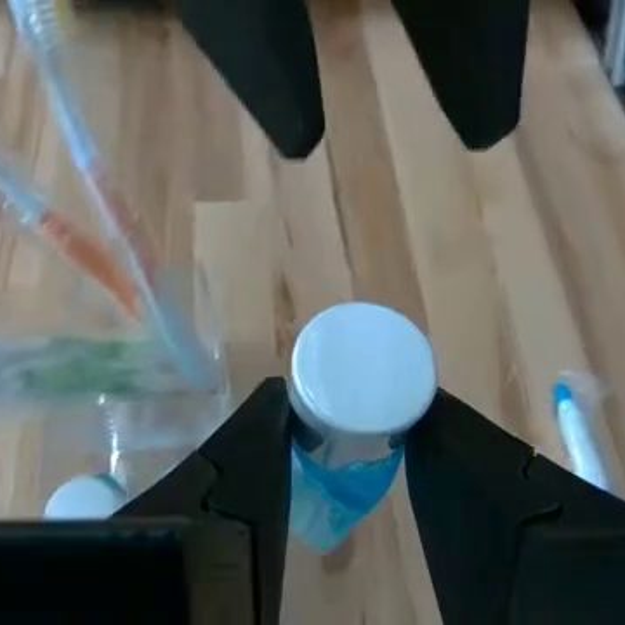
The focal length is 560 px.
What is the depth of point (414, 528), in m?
0.275
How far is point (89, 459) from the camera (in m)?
0.280
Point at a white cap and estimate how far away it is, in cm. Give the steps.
Pixel: (365, 363)
Edge pixels: (292, 368), (434, 368)
Size in pixels = 434 - 292 = 142 px
Real size ≈ 2.3 cm
Distance from the camera = focal length * real size / size in pixels = 560 * 2.3 / 142 = 9.1 cm
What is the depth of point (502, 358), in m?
0.319
